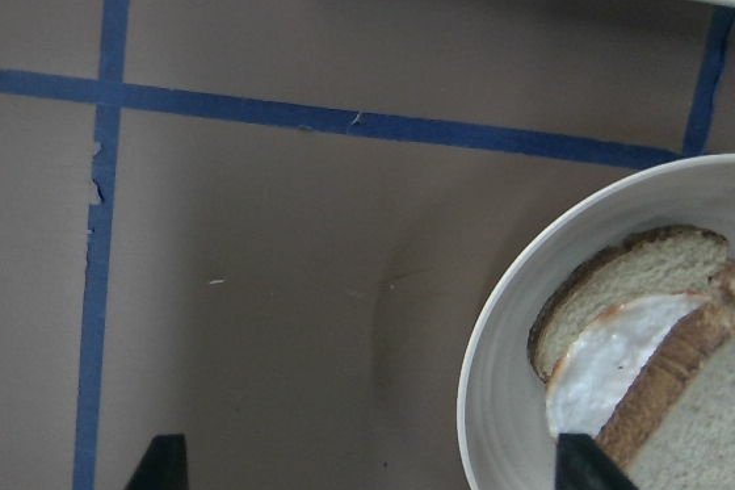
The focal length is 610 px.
How far left or right of the fingertips is the round off-white plate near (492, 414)? Measure in m. Round it.
0.06 metres right
Measure the sideways offset of the egg-bearing slice from the jaws. Measure in m. Round it.
0.10 metres right
What's the z-distance of the round off-white plate from the camera? Measure in m. Round it.
0.26 metres
would 0.04 metres of forward travel leave the gripper short of the egg-bearing slice
yes
